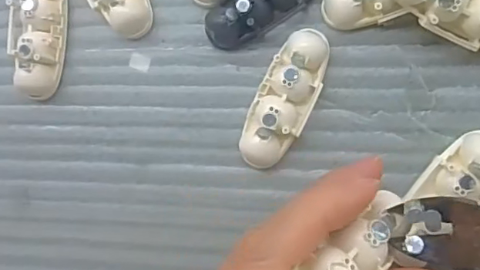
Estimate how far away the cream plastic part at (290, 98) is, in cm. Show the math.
Edges: (319, 31), (253, 168)
Physical size ~ 6.6 cm
Size in the image = sqrt((319 - 253)**2 + (168 - 31)**2) = 152 px
Focal length ~ 530 px
Depth = focal length * physical size / size in the image = 530 * 6.6 / 152 = 23.0 cm
